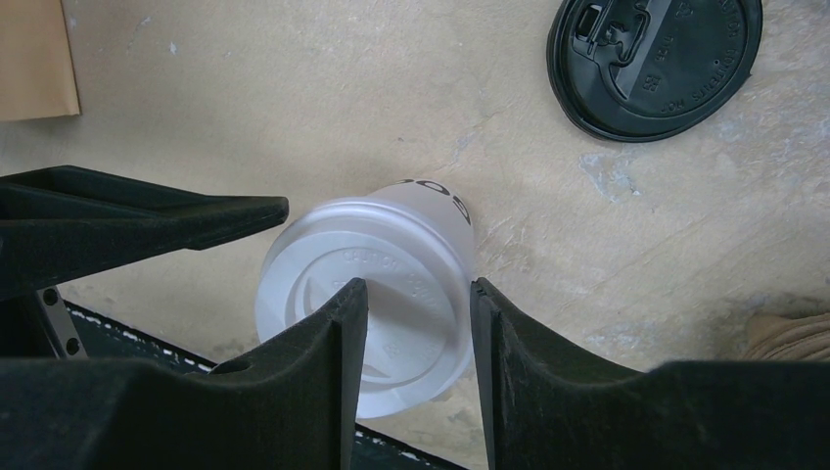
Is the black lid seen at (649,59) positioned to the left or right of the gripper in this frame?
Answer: right
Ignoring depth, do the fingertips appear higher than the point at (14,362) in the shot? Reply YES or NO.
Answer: YES
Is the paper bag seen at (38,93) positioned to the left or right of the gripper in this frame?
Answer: left
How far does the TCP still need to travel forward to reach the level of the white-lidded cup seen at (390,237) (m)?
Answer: roughly 0.011 meters
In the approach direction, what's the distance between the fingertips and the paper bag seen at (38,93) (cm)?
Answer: roughly 15.2 centimeters
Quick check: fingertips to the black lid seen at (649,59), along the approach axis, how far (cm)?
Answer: roughly 10.3 centimeters
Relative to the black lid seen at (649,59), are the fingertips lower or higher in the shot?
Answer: lower
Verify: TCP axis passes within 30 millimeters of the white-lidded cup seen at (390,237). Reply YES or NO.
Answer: YES
